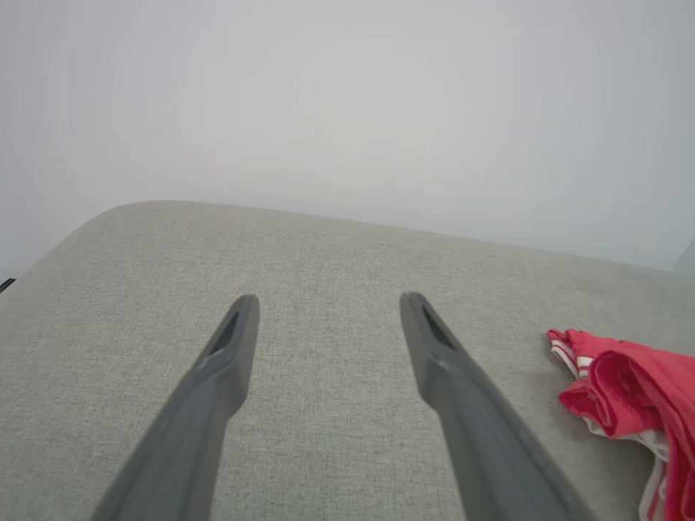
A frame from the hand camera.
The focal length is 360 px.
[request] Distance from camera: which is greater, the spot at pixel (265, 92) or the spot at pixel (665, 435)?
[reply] It's the spot at pixel (265, 92).
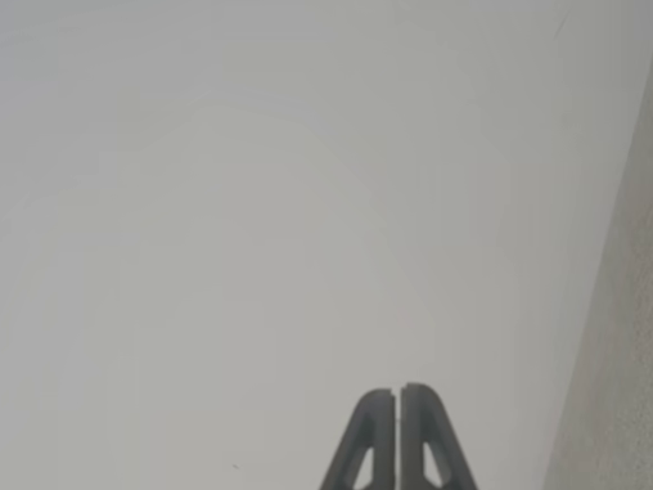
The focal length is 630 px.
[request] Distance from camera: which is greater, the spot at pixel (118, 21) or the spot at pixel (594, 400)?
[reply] It's the spot at pixel (118, 21).
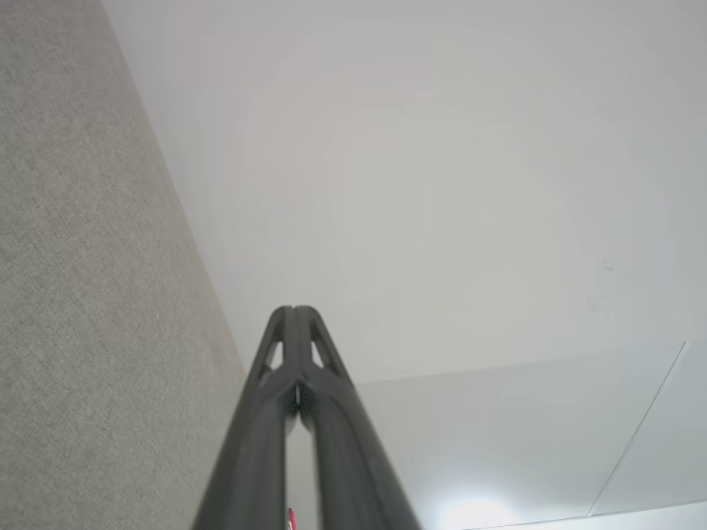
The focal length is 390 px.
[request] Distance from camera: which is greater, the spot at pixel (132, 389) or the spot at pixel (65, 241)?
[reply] It's the spot at pixel (132, 389).
